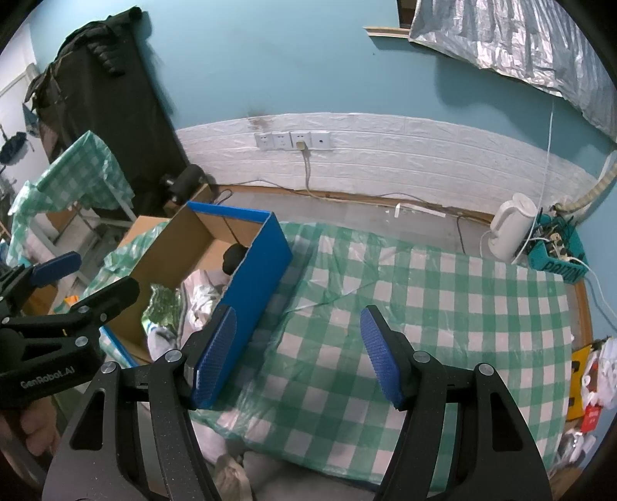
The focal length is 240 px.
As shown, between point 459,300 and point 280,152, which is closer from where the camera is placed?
point 459,300

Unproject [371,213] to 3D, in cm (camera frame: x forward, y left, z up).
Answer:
(97.5, -30.9, 15.3)

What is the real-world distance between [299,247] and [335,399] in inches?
10.70

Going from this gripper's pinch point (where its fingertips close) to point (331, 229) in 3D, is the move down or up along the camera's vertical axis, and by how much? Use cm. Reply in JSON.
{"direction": "up", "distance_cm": 7.5}

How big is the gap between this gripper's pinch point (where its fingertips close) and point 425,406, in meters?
0.086

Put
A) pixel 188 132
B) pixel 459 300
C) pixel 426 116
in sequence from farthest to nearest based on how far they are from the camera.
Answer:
pixel 188 132 > pixel 426 116 > pixel 459 300

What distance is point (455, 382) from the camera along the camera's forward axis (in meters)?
0.062

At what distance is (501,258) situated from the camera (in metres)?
0.703

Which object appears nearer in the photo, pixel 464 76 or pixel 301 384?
pixel 301 384

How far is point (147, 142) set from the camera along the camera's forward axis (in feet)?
2.957

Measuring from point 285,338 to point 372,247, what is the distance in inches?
8.52

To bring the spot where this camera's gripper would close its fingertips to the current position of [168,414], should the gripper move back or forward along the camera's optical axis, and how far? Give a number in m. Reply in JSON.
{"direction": "back", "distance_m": 0.080}

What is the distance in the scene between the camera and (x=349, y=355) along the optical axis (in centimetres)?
31.9

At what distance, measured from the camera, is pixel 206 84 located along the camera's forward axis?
0.780 meters

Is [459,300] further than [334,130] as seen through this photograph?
No

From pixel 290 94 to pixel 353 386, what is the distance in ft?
2.936

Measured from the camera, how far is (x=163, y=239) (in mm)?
410

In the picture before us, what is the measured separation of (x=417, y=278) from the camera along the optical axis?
0.371 m

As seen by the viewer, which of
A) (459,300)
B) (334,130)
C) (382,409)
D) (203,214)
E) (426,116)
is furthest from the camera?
(334,130)

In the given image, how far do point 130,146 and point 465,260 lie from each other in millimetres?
1269

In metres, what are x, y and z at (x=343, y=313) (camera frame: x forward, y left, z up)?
(0.358, -0.071, -0.100)

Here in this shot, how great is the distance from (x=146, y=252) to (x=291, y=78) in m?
0.732

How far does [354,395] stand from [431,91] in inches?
32.93

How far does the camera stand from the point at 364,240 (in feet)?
1.387

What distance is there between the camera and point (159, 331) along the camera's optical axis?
11.67 inches

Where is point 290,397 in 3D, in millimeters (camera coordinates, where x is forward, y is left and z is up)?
(283, 11, -204)

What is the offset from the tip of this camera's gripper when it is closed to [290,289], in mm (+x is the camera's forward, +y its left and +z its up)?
(264, 15, -29)
